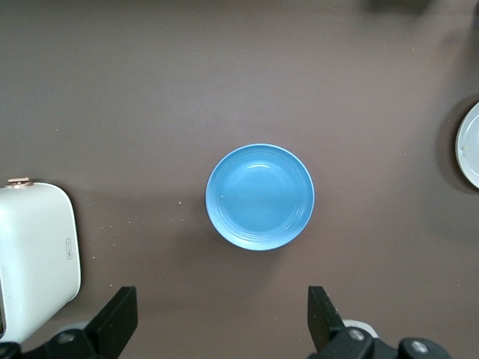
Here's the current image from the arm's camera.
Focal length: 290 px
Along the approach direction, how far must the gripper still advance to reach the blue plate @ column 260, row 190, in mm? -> Something like 384 mm.
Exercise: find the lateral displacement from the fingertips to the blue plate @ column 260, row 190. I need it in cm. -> Roughly 4.3 cm right for the blue plate @ column 260, row 190.
